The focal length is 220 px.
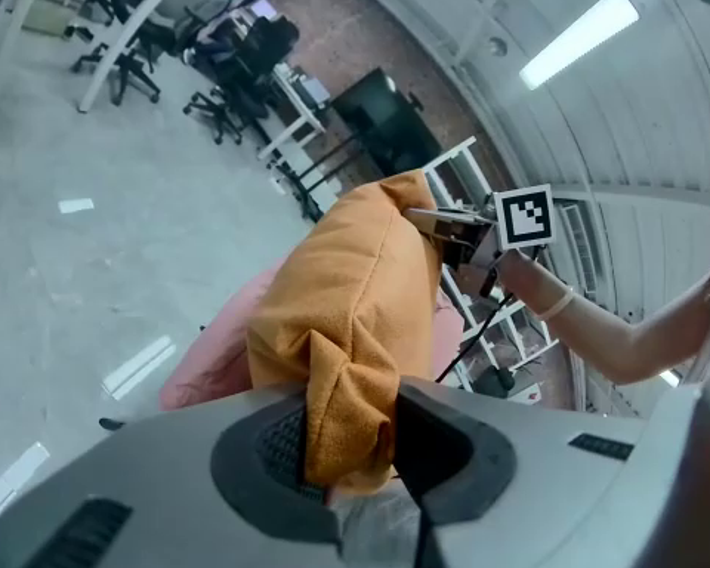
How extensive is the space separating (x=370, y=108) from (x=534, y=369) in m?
5.127

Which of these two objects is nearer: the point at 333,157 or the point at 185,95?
the point at 185,95

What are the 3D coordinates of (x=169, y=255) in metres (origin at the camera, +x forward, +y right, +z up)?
(0.828, -0.830, 0.116)

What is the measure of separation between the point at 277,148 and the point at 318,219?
3.853 feet

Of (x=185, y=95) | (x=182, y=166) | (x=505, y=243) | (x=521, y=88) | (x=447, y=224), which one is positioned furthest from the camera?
(x=521, y=88)

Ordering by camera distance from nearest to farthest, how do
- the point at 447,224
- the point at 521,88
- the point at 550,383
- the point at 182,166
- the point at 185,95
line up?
the point at 447,224, the point at 182,166, the point at 185,95, the point at 521,88, the point at 550,383

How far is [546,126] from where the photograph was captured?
1.653 metres

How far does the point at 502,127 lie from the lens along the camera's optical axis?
2.294 m

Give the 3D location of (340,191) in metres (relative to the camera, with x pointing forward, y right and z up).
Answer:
(2.777, -0.186, 1.213)

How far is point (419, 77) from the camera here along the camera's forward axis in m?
2.133

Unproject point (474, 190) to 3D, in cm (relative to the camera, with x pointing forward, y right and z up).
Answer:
(235.1, 143.1, 111.1)

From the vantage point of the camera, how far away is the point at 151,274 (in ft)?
2.356

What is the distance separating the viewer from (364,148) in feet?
7.280

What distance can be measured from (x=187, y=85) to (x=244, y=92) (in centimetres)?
85.4

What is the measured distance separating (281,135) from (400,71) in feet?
5.854

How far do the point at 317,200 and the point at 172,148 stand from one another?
1.935 m

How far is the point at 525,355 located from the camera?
2722 millimetres

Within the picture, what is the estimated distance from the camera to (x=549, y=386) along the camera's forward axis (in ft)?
12.183

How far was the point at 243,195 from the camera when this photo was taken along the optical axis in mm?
1582

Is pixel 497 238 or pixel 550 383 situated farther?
pixel 550 383

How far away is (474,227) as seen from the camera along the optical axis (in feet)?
0.793

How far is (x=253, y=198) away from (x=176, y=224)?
0.877 metres

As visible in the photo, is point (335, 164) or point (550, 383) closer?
point (335, 164)
